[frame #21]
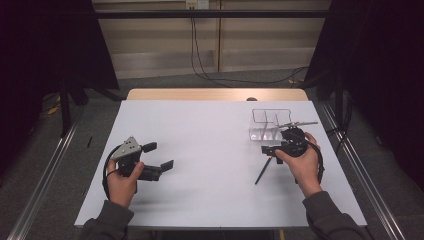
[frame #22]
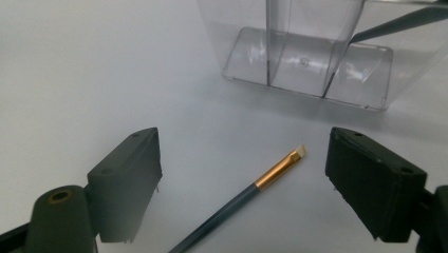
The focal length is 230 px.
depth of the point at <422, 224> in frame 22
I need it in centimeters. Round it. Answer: The distance between the lens and the point at <422, 224> in frame 22 is 6 centimetres.
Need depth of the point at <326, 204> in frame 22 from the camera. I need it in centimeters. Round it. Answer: The z-distance from the camera to the point at <326, 204> in frame 22 is 14 centimetres.
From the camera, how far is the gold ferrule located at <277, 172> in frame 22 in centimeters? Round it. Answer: In camera coordinates, the gold ferrule located at <277, 172> in frame 22 has a depth of 15 centimetres.
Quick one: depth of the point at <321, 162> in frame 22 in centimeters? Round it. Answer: The z-distance from the camera to the point at <321, 162> in frame 22 is 15 centimetres.
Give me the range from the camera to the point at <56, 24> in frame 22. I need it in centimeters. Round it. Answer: The depth of the point at <56, 24> in frame 22 is 26 centimetres.
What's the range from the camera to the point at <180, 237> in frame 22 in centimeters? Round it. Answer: The distance from the camera to the point at <180, 237> in frame 22 is 15 centimetres.
